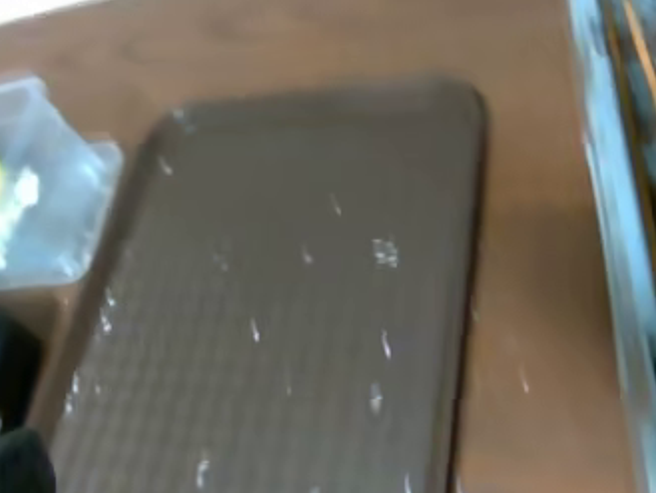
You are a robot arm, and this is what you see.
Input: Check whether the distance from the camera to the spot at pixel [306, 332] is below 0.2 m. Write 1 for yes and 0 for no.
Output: 0
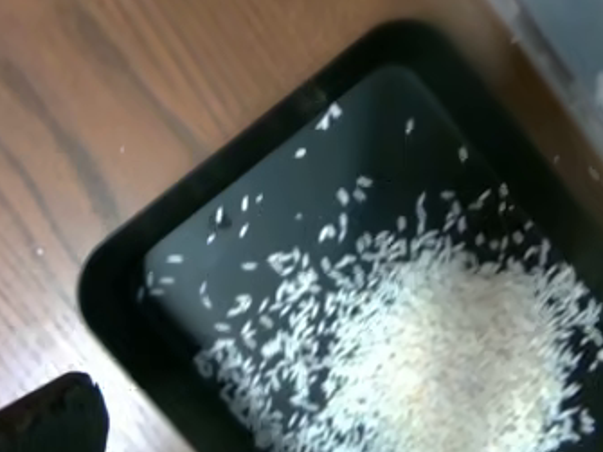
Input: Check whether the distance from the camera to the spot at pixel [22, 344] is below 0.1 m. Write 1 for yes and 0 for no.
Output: 0
